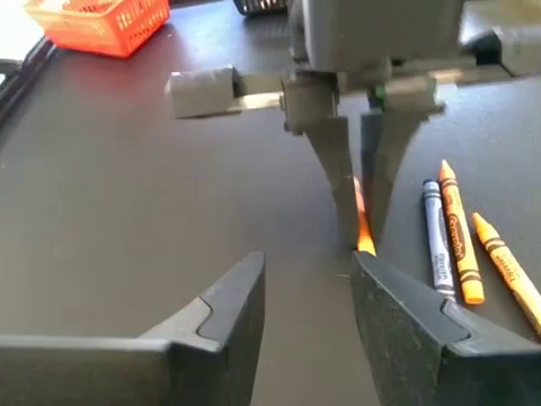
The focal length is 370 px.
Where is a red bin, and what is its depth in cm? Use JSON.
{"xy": [106, 27], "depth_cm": 38.1}
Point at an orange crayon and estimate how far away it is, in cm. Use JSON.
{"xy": [461, 244], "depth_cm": 18.5}
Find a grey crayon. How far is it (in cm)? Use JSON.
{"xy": [432, 191], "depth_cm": 21.1}
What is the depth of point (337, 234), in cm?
21.6
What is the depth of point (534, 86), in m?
0.258
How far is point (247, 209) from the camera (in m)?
0.241
